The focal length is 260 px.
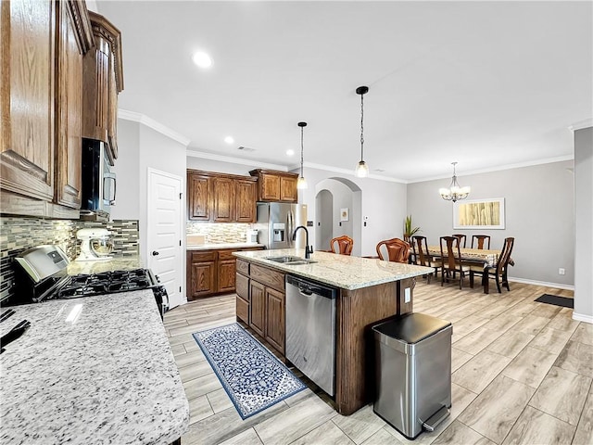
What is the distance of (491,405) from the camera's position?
6.05ft

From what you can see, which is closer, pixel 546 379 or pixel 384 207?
pixel 546 379

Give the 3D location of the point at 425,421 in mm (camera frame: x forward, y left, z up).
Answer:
(1638, -825, -1269)

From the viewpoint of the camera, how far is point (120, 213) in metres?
3.24

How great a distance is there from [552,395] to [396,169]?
201 inches

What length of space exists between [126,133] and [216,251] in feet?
7.28

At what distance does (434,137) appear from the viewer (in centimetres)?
407

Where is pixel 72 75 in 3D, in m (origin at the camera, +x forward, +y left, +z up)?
(1.03, 0.90, 0.59)

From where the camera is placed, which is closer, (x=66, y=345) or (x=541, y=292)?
(x=66, y=345)

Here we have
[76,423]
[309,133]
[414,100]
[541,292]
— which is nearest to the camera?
[76,423]

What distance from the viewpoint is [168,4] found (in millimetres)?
1610

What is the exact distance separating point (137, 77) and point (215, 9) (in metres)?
1.25

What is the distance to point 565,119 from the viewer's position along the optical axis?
3.29m

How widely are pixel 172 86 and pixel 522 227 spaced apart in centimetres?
702

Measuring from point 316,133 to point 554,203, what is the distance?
515cm

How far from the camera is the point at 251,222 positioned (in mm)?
5305

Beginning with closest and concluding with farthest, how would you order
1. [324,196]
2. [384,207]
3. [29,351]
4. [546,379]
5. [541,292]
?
[29,351] → [546,379] → [541,292] → [384,207] → [324,196]

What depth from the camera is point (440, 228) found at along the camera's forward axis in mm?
6973

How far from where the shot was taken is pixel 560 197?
5.12m

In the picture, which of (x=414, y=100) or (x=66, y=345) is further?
(x=414, y=100)

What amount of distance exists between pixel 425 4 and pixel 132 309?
2.41 m

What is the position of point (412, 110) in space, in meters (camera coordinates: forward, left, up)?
(3.10, -1.40, 1.35)

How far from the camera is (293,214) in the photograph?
5.34 meters
